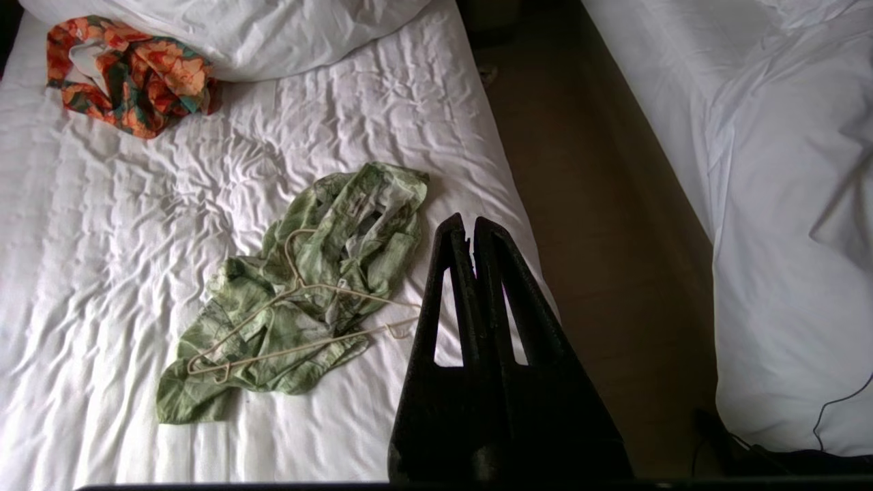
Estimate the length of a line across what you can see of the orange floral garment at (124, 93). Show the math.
Actual size ≈ 21.9 cm
Edge pixels: (115, 125), (143, 34)
Apparent size = √((143 - 115)² + (125 - 34)²) = 95 px
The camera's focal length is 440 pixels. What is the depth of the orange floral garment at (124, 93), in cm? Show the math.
Depth = focal length · actual size / apparent size = 440 · 21.9 / 95 = 101.4 cm
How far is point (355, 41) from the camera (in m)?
1.065
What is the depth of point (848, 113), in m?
0.839
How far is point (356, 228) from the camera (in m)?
0.833
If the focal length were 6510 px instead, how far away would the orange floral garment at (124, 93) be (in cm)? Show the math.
Depth = focal length · actual size / apparent size = 6510 · 21.9 / 95 = 1500.7 cm
